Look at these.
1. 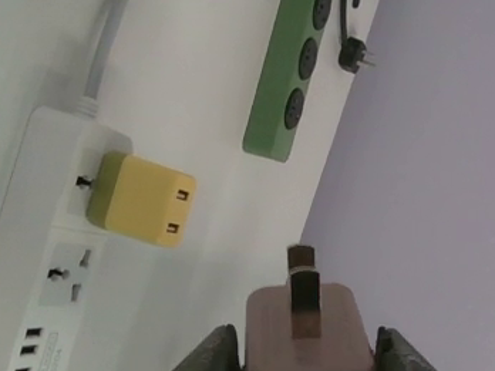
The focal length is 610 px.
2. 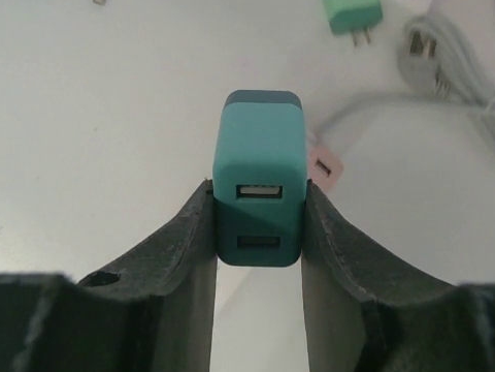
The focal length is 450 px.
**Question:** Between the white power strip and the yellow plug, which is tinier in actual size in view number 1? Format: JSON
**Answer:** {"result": "yellow plug"}

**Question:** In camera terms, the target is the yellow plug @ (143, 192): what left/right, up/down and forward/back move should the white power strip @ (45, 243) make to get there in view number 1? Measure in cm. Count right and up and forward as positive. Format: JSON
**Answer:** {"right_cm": 4.4, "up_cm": 2.7, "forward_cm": 1.5}

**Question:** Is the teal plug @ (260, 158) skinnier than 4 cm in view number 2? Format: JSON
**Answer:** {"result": true}

